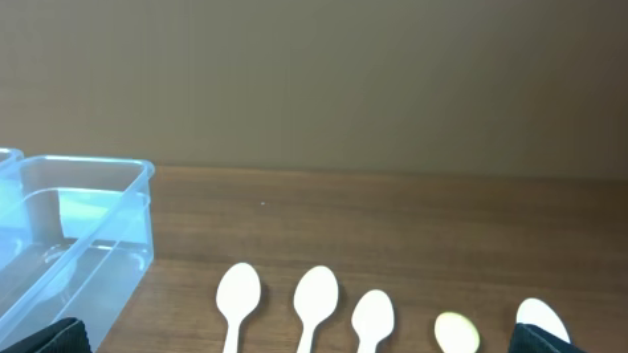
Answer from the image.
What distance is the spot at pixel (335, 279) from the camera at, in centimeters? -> Close to 41.0 centimeters.
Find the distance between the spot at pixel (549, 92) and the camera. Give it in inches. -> The spot at pixel (549, 92) sits about 23.2 inches away.
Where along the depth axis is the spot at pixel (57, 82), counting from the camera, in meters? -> 0.584 meters, roughly.
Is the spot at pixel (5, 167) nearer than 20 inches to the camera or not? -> yes
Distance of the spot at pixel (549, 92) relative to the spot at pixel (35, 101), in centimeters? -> Straight line: 71.5 centimeters.
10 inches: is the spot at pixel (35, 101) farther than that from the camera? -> yes
